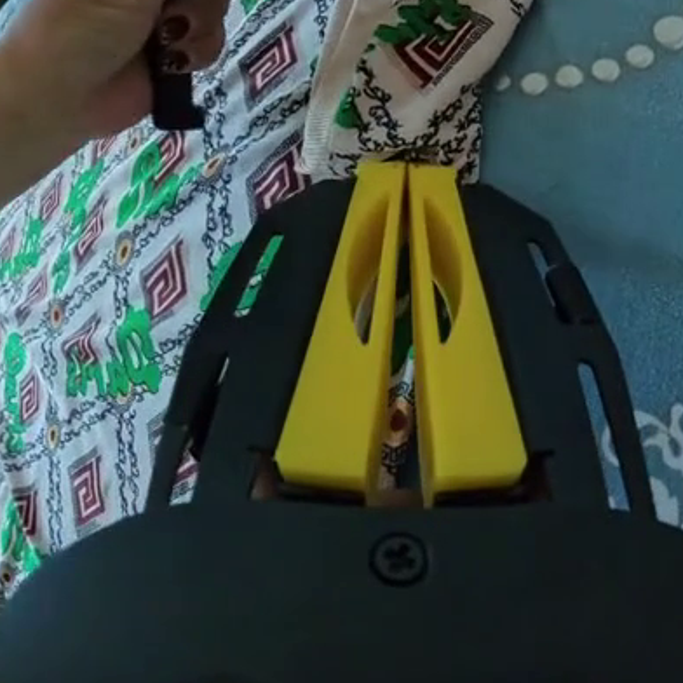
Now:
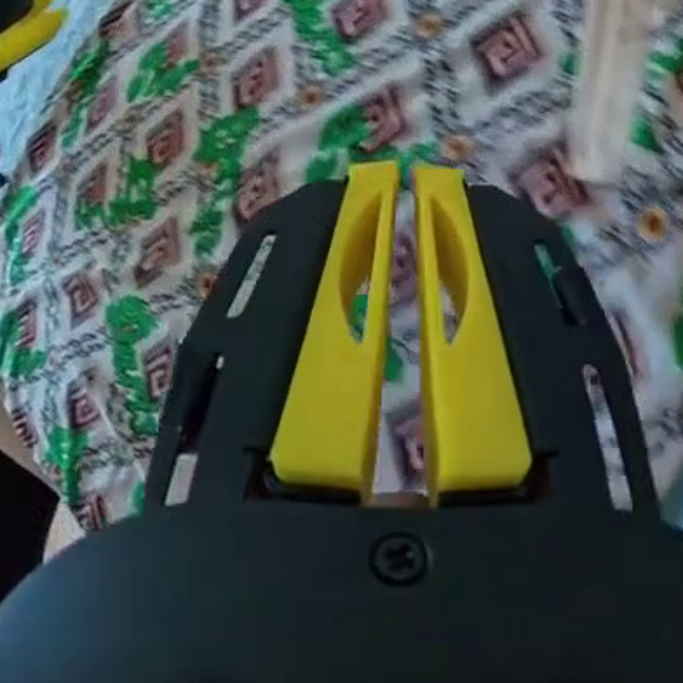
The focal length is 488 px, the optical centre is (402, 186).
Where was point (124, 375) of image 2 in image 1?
[7, 402]
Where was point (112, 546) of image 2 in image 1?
on the gripper
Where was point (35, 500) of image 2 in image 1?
out of view
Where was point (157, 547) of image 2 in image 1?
on the gripper
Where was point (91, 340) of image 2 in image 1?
out of view
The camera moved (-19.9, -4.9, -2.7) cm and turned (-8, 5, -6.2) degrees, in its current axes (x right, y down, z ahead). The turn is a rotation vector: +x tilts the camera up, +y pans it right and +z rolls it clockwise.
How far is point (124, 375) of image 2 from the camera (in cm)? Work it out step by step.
In image 1: (7, 402)
Lens distortion: too large to triangulate
Estimated depth ≈ 38.5 cm
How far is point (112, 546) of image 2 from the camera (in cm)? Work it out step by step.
In image 1: it moves with the camera, so can't triangulate
Estimated depth ≈ 4.2 cm
